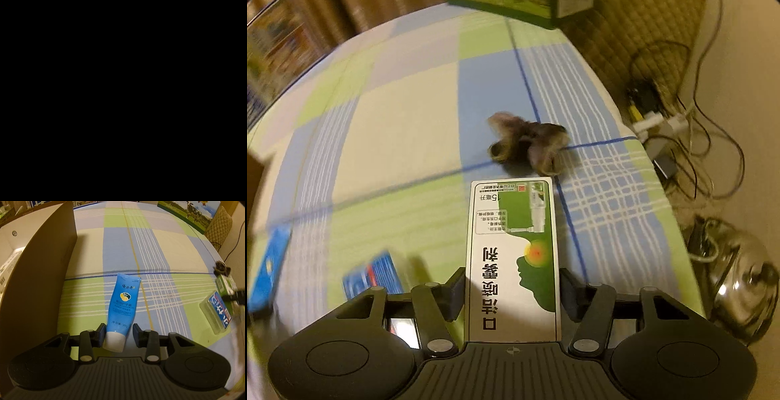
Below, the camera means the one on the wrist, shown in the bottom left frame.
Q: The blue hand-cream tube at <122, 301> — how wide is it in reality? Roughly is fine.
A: 4 centimetres
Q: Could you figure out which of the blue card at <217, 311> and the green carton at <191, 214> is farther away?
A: the green carton
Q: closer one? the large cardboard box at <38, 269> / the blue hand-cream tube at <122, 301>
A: the large cardboard box
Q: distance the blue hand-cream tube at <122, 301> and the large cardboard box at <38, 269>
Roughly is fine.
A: 12 centimetres
